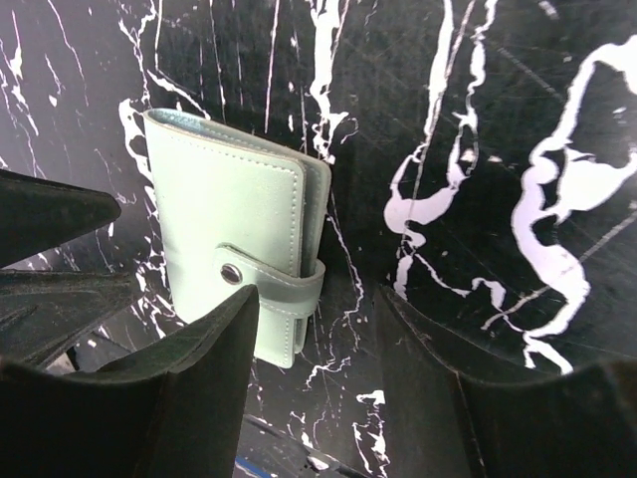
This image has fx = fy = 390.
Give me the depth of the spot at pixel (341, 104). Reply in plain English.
12.3 cm or so.
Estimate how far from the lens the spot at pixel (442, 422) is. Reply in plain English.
The depth is 7.0 cm.
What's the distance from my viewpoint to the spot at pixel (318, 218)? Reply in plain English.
I'd say 14.4 cm.
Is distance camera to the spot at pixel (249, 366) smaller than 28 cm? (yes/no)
yes
